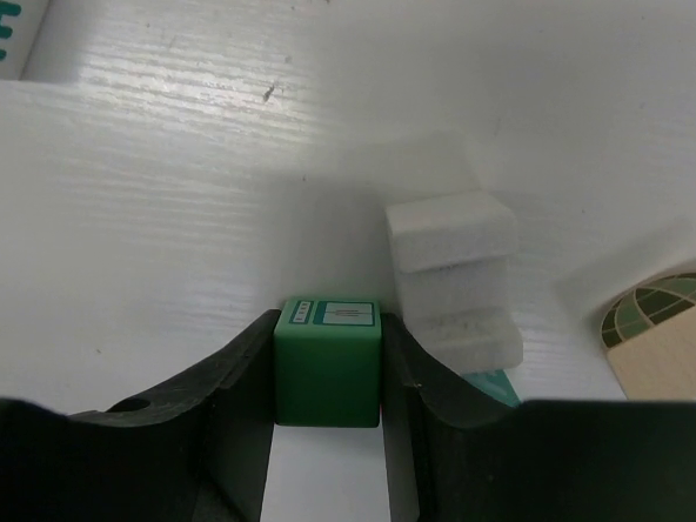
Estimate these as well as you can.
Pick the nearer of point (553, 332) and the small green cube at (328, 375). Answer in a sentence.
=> Point (553, 332) and the small green cube at (328, 375) differ in depth, and the closer of them is the small green cube at (328, 375).
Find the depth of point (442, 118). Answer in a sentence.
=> The depth at point (442, 118) is 13.1 cm.
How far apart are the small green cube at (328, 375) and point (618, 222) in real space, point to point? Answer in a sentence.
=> Taking depth into account, the small green cube at (328, 375) and point (618, 222) are 10.0 cm apart.
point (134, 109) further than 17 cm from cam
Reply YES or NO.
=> NO.
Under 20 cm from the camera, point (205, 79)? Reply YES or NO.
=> YES.
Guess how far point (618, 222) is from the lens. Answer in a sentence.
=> Point (618, 222) appears at a camera distance of 14.1 cm.
